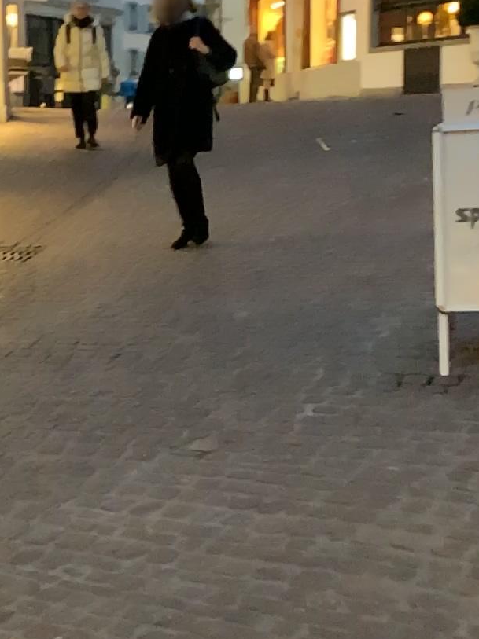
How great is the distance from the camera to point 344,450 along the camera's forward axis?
3.97m

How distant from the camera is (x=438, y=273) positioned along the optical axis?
475 centimetres

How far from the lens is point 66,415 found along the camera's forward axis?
14.8ft

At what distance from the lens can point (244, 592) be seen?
3.02m

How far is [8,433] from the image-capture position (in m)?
4.34

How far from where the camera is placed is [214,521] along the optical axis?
3.49m
